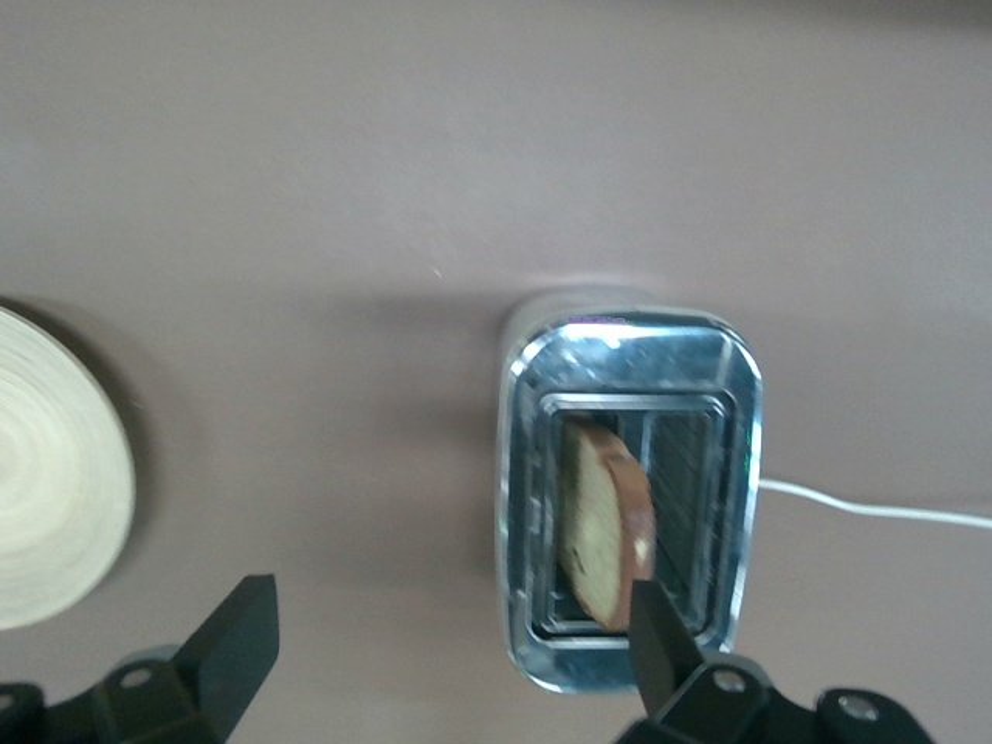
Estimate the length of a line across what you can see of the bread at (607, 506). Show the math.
Real size ≈ 10.9 cm
Endpoints: (602, 626), (611, 431)
Size in pixels = √((611 - 602)² + (626 - 431)²) = 195 px
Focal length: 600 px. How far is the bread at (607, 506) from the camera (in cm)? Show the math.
Distance from the camera = focal length × real size / size in pixels = 600 × 10.9 / 195 = 33.5 cm
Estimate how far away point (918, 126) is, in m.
0.491
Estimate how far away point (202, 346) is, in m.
0.521
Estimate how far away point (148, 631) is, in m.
0.577
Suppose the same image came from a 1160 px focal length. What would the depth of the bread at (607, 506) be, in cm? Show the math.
Distance from the camera = focal length × real size / size in pixels = 1160 × 10.9 / 195 = 64.8 cm
